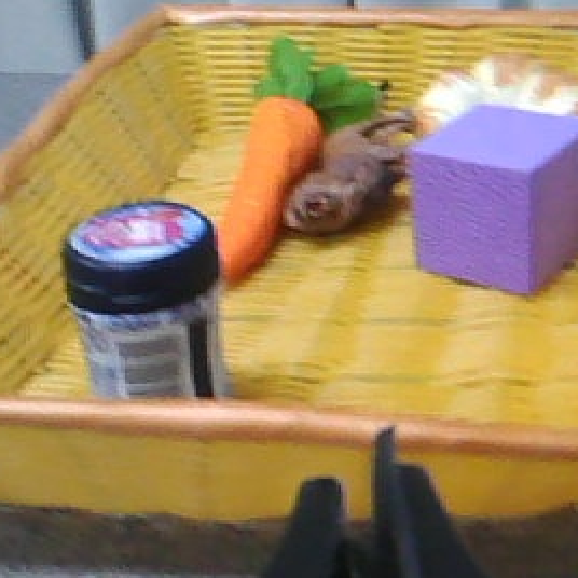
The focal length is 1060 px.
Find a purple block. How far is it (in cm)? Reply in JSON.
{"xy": [505, 214], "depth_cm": 43.1}
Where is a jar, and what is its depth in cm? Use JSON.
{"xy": [141, 262], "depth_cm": 31.3}
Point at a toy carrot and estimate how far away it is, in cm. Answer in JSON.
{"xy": [303, 104], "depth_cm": 54.6}
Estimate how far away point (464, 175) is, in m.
0.44
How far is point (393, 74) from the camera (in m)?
0.60
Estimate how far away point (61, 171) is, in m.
0.49
